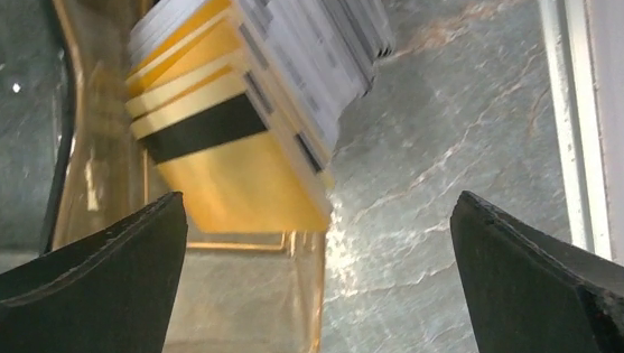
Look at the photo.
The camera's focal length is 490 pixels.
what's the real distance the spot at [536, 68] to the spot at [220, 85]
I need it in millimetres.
about 140 mm
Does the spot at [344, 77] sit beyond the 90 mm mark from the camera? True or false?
true
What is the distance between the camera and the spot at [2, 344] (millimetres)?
about 67 mm
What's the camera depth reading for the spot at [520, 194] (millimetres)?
about 218 mm
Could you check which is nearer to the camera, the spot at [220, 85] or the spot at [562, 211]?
the spot at [220, 85]
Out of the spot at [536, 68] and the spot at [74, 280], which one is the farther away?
the spot at [536, 68]
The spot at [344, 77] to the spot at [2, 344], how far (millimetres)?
about 95 mm
